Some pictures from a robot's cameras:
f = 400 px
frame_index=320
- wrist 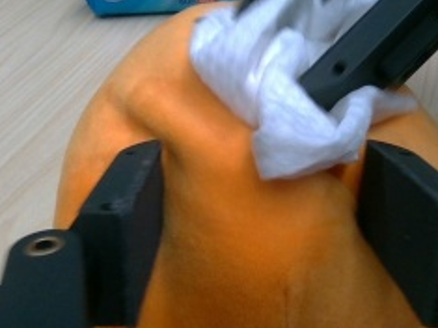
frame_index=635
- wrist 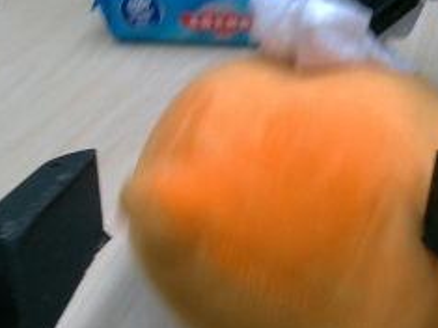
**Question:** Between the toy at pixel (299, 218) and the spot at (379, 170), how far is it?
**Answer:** around 0.9 inches

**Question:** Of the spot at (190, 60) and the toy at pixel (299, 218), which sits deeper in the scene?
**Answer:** the spot at (190, 60)

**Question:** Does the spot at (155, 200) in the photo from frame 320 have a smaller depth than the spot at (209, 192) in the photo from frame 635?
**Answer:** yes

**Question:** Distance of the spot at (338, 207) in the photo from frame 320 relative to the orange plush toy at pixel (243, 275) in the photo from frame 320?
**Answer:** around 1.1 inches

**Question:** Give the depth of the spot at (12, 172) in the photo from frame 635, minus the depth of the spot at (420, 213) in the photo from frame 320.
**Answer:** 6.6 inches

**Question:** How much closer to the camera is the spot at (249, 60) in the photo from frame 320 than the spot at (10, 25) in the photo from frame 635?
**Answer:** 11.0 inches

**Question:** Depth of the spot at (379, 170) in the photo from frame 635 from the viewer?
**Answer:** around 3.7 inches

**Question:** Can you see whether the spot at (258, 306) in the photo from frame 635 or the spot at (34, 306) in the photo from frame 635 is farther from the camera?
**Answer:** the spot at (258, 306) in the photo from frame 635

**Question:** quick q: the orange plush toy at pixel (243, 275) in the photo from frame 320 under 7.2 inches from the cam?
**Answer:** yes

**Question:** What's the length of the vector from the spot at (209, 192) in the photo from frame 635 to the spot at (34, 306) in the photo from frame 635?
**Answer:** around 1.9 inches

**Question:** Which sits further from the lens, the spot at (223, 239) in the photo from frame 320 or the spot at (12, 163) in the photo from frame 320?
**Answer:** the spot at (12, 163) in the photo from frame 320

